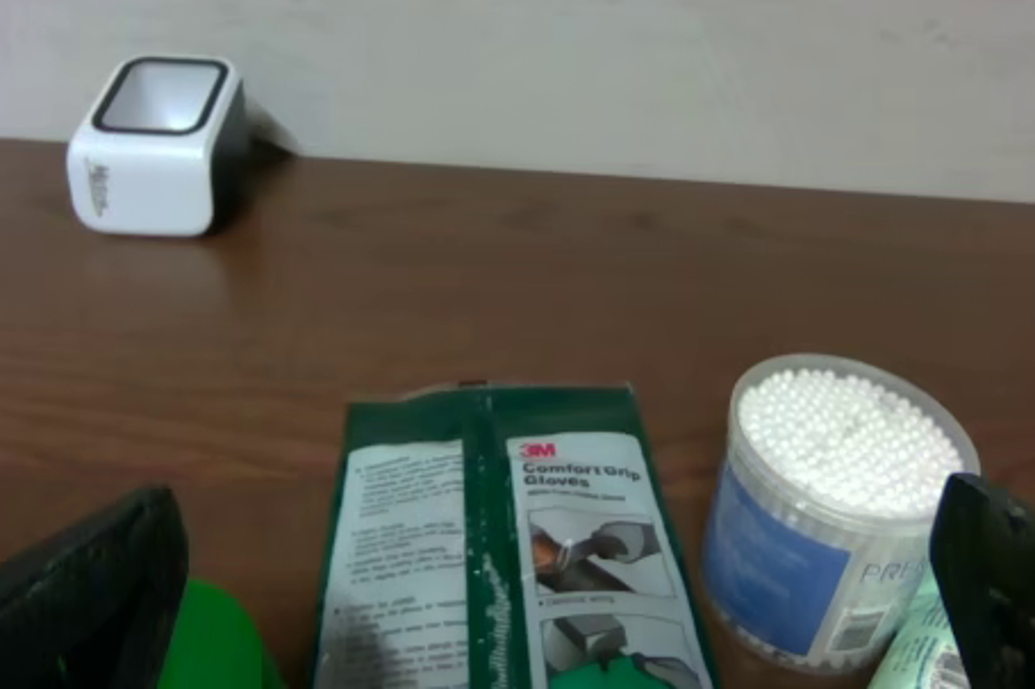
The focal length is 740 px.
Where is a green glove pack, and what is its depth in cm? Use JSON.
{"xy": [503, 583], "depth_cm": 25.9}
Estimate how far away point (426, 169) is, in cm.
60.6
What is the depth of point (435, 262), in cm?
48.1
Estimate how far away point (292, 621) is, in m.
0.260
